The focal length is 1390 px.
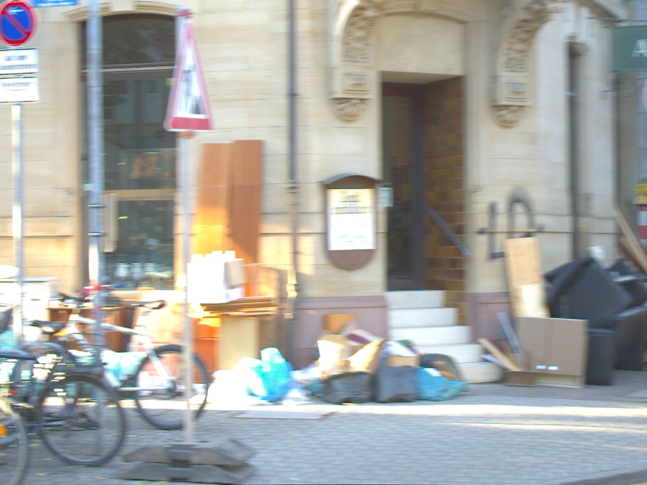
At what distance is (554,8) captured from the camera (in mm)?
14154

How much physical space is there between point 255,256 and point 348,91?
1.89 m

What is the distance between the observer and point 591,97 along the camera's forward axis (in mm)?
17586

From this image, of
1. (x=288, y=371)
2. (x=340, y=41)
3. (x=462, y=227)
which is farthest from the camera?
(x=462, y=227)

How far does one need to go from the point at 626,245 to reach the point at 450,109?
461 centimetres

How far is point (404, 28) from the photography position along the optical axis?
14541mm

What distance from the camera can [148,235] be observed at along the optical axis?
54.6 feet

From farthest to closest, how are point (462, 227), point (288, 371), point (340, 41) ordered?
point (462, 227) > point (340, 41) > point (288, 371)

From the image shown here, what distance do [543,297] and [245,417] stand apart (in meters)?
4.25

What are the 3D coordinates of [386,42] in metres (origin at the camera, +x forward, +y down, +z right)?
(14.14, -2.03, 0.65)

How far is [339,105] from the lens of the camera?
14008 mm

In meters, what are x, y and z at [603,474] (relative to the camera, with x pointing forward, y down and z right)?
(9.08, 1.51, 1.84)

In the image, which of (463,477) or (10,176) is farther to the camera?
(10,176)

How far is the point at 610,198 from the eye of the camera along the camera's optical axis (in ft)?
58.4

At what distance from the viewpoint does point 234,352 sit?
13434mm

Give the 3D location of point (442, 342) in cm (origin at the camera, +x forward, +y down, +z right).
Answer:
(1472, 106, 127)

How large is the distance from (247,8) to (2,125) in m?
2.96

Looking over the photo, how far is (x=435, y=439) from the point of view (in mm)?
10732

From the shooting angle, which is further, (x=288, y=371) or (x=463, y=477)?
(x=288, y=371)

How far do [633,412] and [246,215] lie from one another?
4.27 metres

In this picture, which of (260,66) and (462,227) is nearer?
(260,66)

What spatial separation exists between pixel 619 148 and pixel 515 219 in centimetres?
400

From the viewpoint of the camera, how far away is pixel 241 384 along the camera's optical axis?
1288 cm
